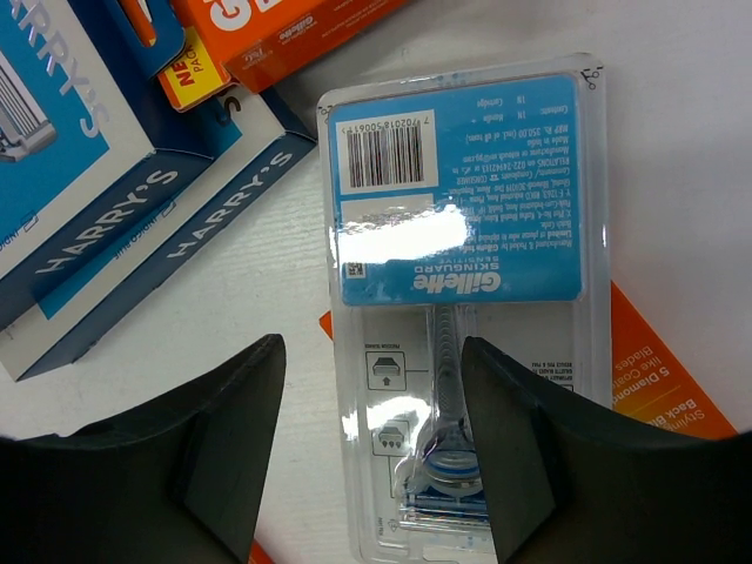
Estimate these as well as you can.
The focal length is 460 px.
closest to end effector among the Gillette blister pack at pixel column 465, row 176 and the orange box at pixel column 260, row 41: The Gillette blister pack
